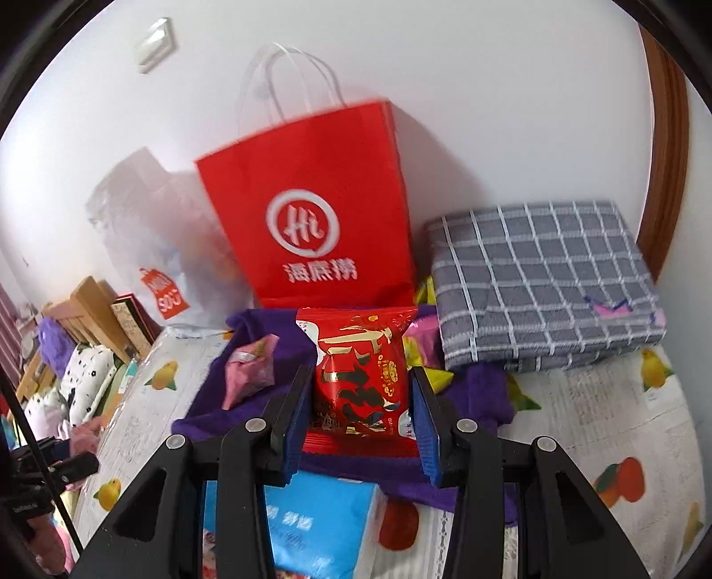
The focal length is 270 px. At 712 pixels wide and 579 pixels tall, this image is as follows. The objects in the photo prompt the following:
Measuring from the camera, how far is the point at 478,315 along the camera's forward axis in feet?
0.867

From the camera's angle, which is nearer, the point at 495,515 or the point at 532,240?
the point at 495,515

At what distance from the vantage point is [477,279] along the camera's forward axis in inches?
11.70

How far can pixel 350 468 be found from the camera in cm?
21.8

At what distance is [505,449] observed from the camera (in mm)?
68

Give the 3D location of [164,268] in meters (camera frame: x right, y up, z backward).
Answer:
(-0.280, 0.048, -0.314)

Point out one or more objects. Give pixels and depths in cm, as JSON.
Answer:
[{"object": "folded grey checked blanket", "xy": [543, 285], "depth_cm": 27.5}]

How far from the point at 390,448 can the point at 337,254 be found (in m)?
0.244

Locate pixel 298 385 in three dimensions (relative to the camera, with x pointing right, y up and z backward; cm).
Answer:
(-2.4, -3.1, -9.8)

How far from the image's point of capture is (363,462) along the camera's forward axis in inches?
8.75

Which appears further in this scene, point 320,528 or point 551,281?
point 551,281

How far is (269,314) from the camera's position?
37.9cm

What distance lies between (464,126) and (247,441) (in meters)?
0.382

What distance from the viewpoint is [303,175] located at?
0.823ft

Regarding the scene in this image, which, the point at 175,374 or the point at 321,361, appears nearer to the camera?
the point at 321,361

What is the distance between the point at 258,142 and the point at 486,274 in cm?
29.4

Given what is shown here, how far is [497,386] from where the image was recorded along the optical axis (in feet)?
0.726

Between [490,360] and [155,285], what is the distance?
47.9 cm
